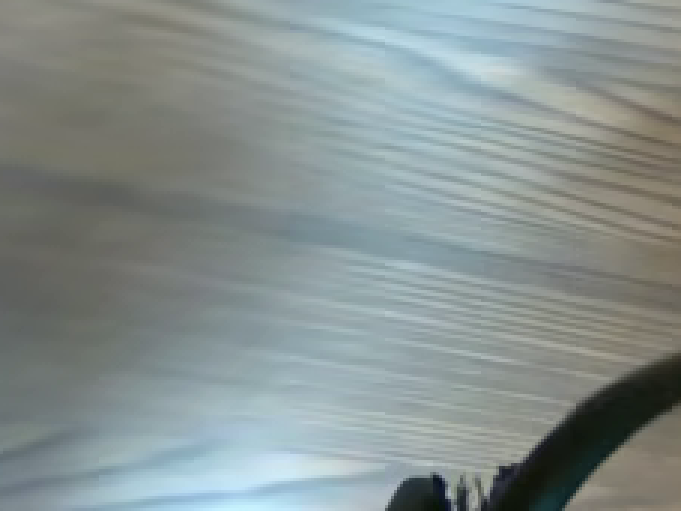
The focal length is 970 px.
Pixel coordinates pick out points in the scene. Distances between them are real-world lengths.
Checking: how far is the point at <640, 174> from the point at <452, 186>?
76 millimetres.
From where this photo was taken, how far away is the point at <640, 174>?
370 millimetres.
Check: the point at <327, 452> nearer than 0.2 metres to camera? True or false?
False.
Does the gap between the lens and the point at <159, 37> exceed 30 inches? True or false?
False.
